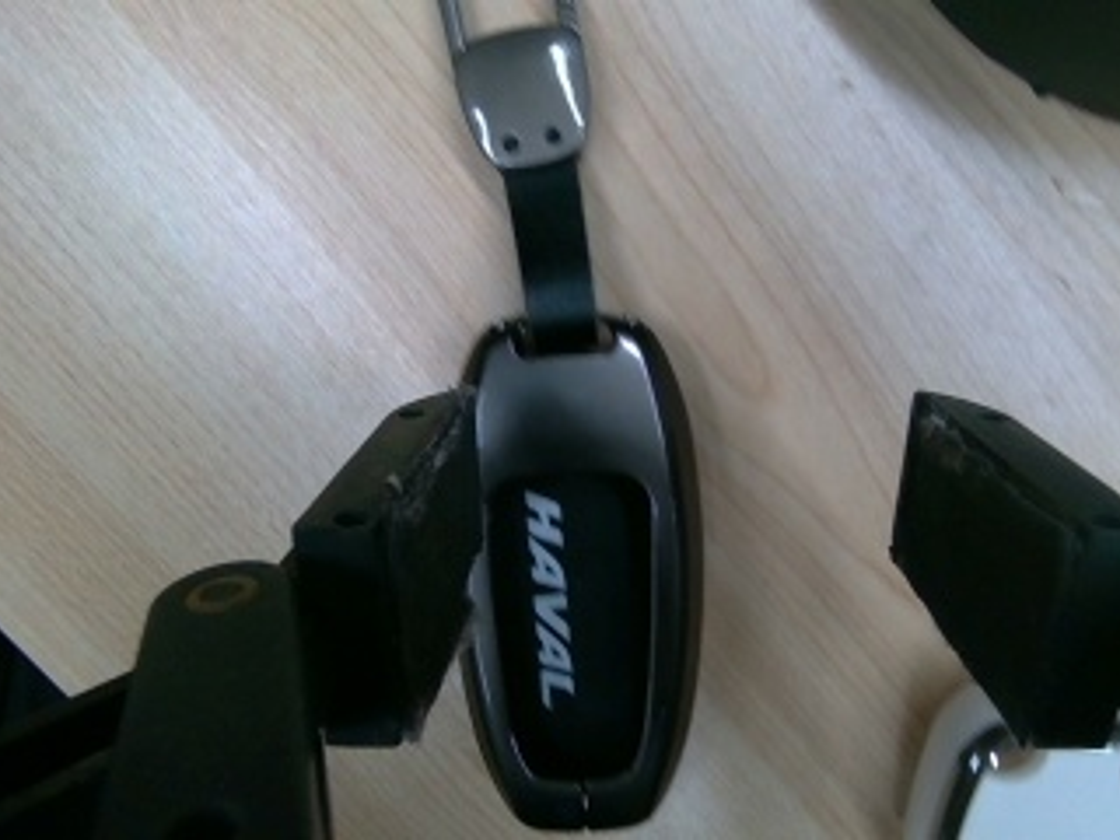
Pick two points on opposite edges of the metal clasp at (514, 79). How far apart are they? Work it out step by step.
Physical size ≈ 2.0 cm
Edges: (459, 89), (586, 66)
Apparent size = √((586 − 459)² + (89 − 66)²) = 129 px
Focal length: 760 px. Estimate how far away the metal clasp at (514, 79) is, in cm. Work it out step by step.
Distance from the camera = focal length × physical size ÷ apparent size = 760 × 2.0 ÷ 129 = 11.8 cm
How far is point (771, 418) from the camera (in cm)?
13.4
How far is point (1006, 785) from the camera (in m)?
0.13
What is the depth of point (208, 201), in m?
0.13
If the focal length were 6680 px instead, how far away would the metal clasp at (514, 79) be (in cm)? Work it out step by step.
Distance from the camera = focal length × physical size ÷ apparent size = 6680 × 2.0 ÷ 129 = 103.6 cm
